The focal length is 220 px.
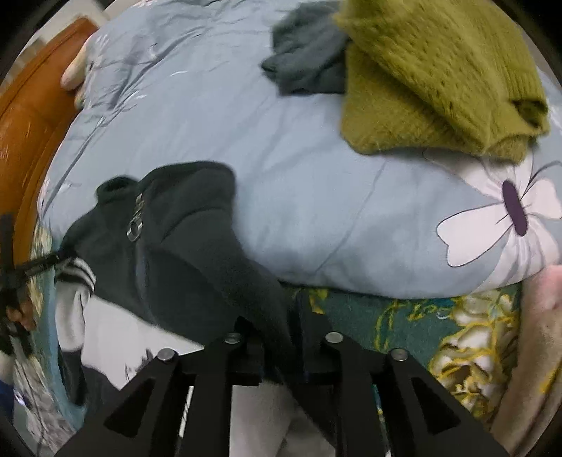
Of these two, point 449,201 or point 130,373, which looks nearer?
point 449,201

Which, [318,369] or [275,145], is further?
[275,145]

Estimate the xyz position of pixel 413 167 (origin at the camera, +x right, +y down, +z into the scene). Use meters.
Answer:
(0.093, -0.052, 0.123)

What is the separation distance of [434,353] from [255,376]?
0.523 ft

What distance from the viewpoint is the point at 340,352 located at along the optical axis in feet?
0.222

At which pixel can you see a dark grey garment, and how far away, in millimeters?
(309, 59), 148 millimeters

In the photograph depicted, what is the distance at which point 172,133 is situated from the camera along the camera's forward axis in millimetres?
208

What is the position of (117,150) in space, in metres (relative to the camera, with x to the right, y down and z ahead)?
(-0.258, -0.144, 0.243)

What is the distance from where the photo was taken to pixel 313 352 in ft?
0.236

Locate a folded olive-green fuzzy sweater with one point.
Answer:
(432, 77)

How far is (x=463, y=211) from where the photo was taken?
0.109m

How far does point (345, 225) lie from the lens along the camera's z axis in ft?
0.420

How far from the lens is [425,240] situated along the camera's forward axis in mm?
117

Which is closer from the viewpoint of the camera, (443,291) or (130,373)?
(443,291)

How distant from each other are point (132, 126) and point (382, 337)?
429 millimetres

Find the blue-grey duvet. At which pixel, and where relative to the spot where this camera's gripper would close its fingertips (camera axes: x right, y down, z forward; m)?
(281, 175), offset (0.000, -0.085, 0.022)

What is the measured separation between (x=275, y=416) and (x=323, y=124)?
25.4 centimetres

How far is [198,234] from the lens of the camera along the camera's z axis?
113mm

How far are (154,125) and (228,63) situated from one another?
14.4 centimetres

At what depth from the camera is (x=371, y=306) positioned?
154mm

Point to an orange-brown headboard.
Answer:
(28, 115)
